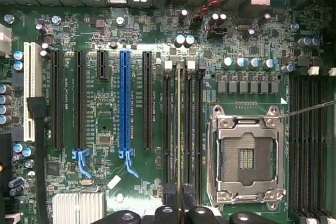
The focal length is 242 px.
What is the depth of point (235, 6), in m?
0.225
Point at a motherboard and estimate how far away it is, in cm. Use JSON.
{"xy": [107, 164], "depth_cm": 22.4}
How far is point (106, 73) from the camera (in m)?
0.217
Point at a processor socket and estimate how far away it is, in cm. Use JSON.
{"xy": [245, 157], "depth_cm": 23.1}
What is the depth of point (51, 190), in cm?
22.0
